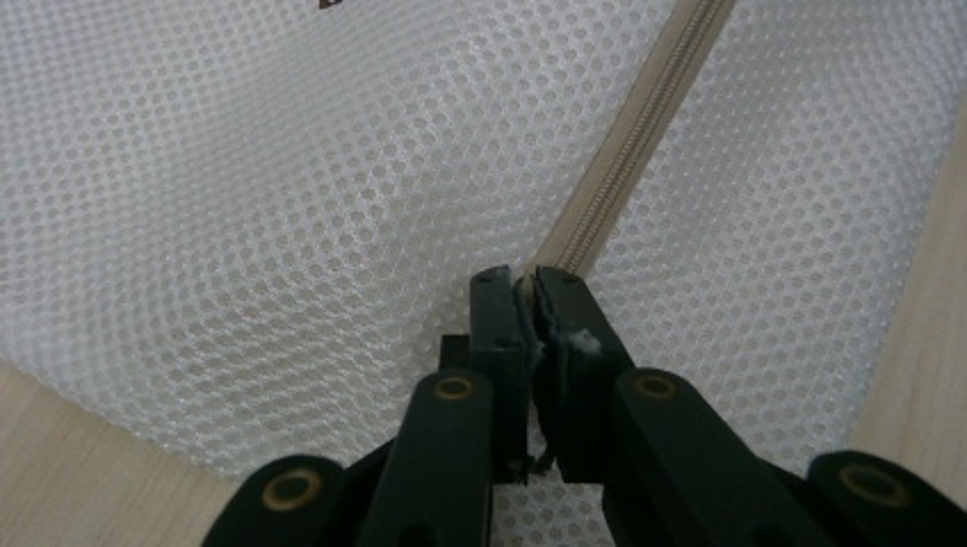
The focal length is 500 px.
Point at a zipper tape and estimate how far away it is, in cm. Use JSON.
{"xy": [639, 149], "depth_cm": 11.3}
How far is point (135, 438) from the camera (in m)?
0.124
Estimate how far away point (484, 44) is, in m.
0.109
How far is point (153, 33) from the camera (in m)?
0.144
